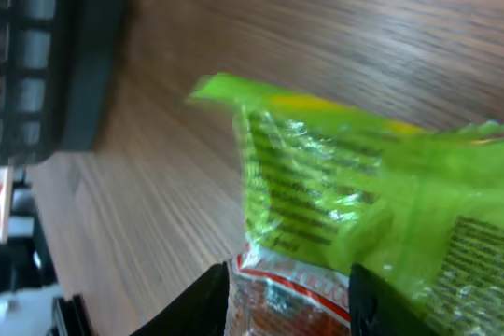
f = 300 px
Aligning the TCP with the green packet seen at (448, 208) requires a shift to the right.
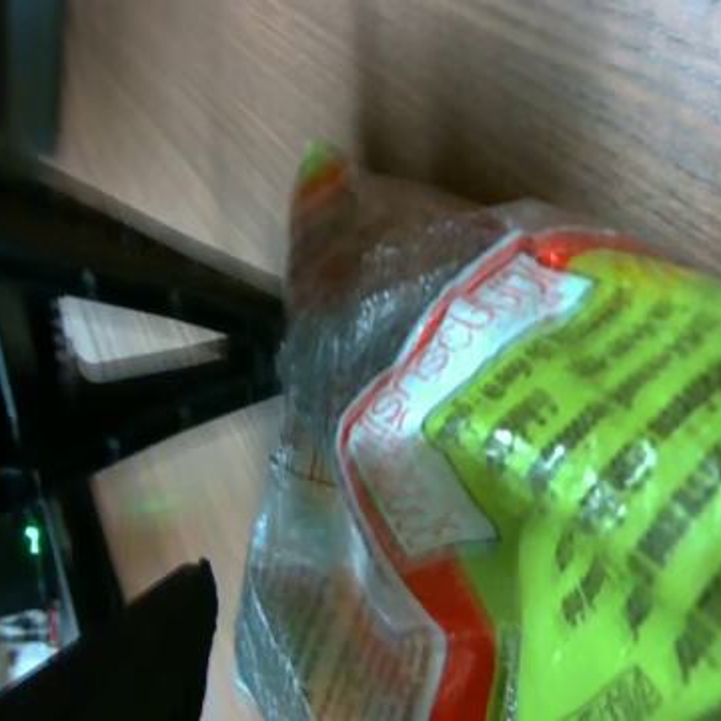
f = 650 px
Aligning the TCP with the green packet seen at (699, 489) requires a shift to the right.
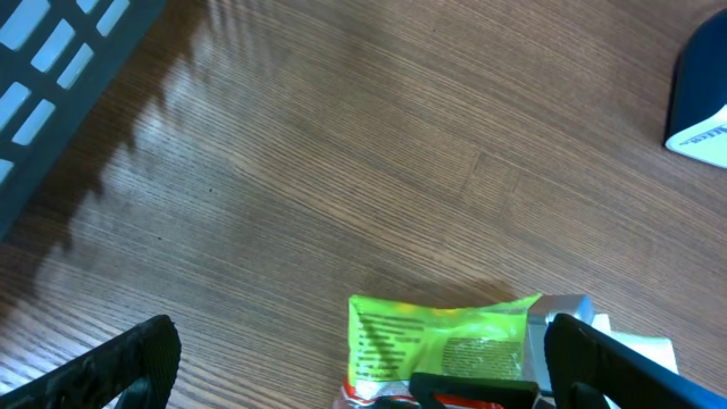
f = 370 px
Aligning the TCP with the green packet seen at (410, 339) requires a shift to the right.
